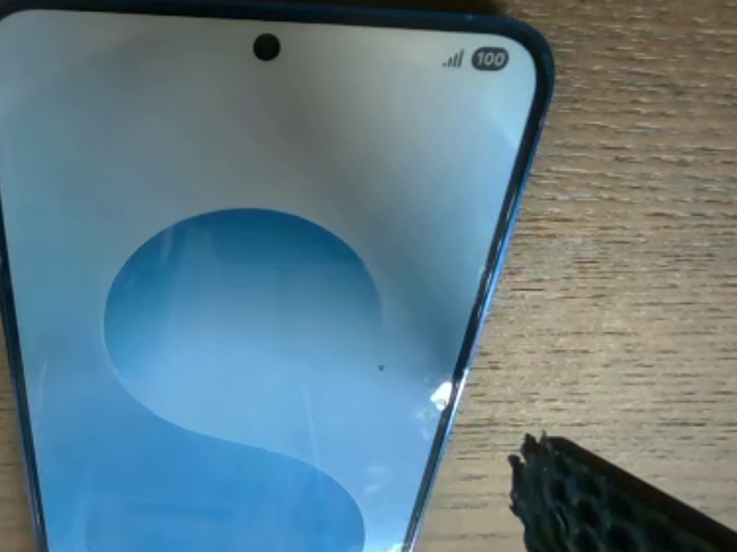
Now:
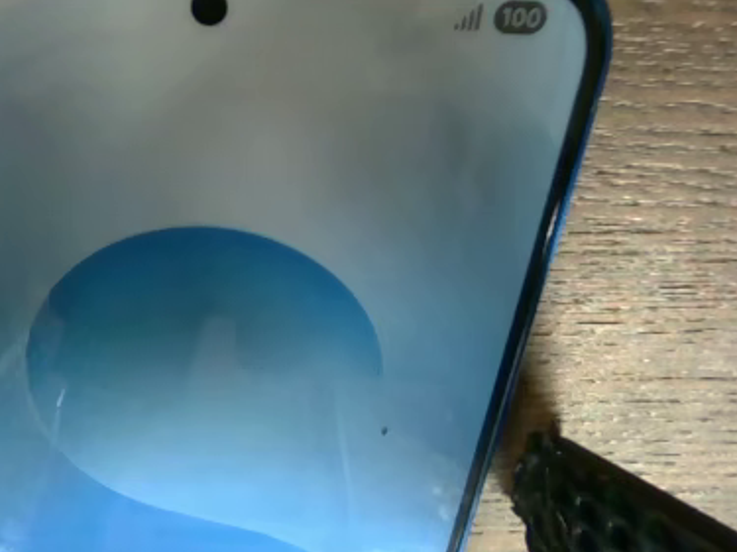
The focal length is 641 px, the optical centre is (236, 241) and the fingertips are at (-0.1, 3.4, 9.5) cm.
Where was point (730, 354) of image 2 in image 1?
[625, 314]
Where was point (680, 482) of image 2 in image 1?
[589, 416]
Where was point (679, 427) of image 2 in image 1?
[588, 372]
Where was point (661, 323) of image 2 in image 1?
[574, 290]
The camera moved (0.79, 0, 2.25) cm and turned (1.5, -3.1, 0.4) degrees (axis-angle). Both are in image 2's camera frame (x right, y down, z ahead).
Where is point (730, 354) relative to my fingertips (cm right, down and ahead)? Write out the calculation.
Same point in image 1: (625, 314)
Lens distortion: small
Without the rotation = (625, 314) rotated by (-1.5, 3.1, -0.4) degrees = (676, 331)
Parallax in x = 676 - 730 = -54 px
Pixels from centre = 676 - 236 = 440 px
Depth = (focal length × move right - pixels from centre × move ahead) / parallax = (641 × 0.79 - 440 × 2.25) / (-54) = (506.39 - 990) / (-54) = -483.61 / (-54) = 9.0 cm
Right of the camera = (x - centre x) × depth / focal length = (730 - 236) × 9.0 / 641 = 6.9 cm
Down from the camera = (y - centre y) × depth / focal length = (354 - 241) × 9.0 / 641 = 1.6 cm
From the fingertips = (right, down, depth) - fingertips = (6.9, 1.6, 9.0) - (-0.1, 3.4, 9.5) = (7.0, -1.8, -0.5) cm
Between the fingers? no
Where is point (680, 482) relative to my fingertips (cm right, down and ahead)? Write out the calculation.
Same point in image 1: (589, 416)
Lens distortion: small
Without the rotation = (589, 416) rotated by (-1.5, 3.1, -0.4) degrees = (640, 437)
Parallax in y = 437 - 482 = -45 px
Pixels from centre = 437 - 241 = 196 px
Depth = (focal length × move down - pixels from centre × move ahead) / parallax = (641 × 0 - 196 × 2.25) / (-45) = (0 - 441) / (-45) = -441 / (-45) = 9.8 cm
Right of the camera = (x - centre x) × depth / focal length = (680 - 236) × 9.8 / 641 = 6.8 cm
Down from the camera = (y - centre y) × depth / focal length = (482 - 241) × 9.8 / 641 = 3.7 cm
From the fingertips = (right, down, depth) - fingertips = (6.8, 3.7, 9.8) - (-0.1, 3.4, 9.5) = (6.9, 0.3, 0.3) cm
Between the fingers? no
